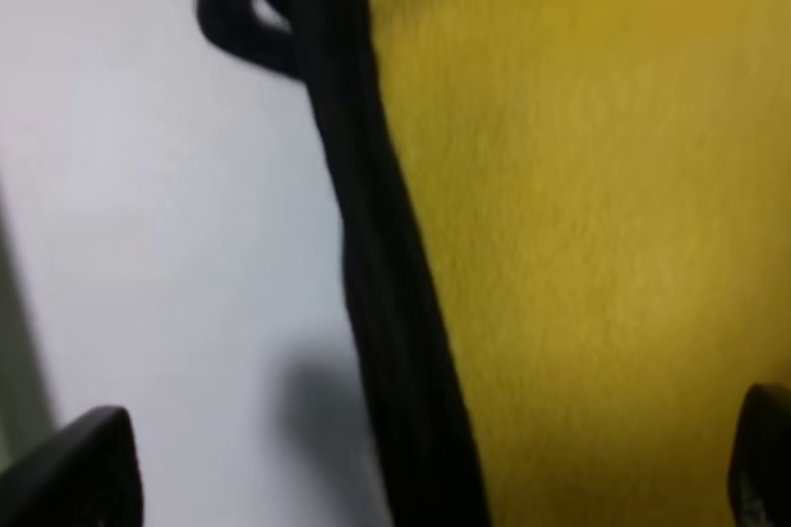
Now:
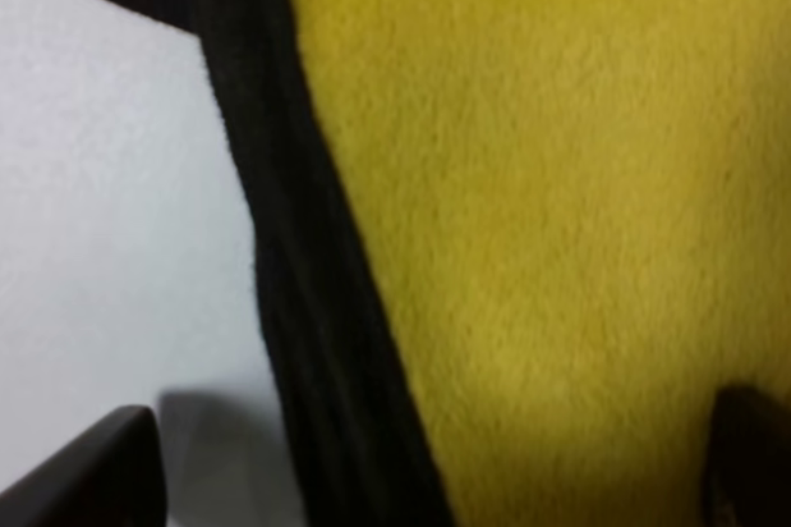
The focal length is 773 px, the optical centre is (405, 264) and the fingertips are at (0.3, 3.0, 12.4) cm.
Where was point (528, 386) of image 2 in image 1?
[545, 348]
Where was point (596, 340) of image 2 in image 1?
[597, 311]
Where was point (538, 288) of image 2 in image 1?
[553, 270]
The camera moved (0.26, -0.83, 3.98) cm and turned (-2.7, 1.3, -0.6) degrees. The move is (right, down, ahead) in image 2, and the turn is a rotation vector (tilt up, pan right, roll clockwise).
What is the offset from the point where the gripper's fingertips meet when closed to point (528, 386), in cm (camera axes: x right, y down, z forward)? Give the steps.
Same point in image 1: (545, 348)
Lens distortion: small
Without the rotation = (545, 348) rotated by (2.7, -1.3, 0.6) degrees = (526, 312)
Disparity in y = 312 - 386 = -74 px
Pixels from centre = 312 - 264 = 48 px
Depth = (focal length * move down - pixels from centre * move ahead) / disparity = (773 * (-0.83) - 48 * 3.98) / (-74) = (-641.59 - 191.04) / (-74) = -832.63 / (-74) = 11.3 cm
Right of the camera = (x - centre x) * depth / focal length = (528 - 405) * 11.3 / 773 = 1.8 cm
Down from the camera = (y - centre y) * depth / focal length = (386 - 264) * 11.3 / 773 = 1.8 cm
Offset = (right, down, depth) - fingertips = (1.8, 1.8, 11.3) - (0.3, 3.0, 12.4) = (1.5, -1.2, -1.1) cm
Between the fingers? maybe
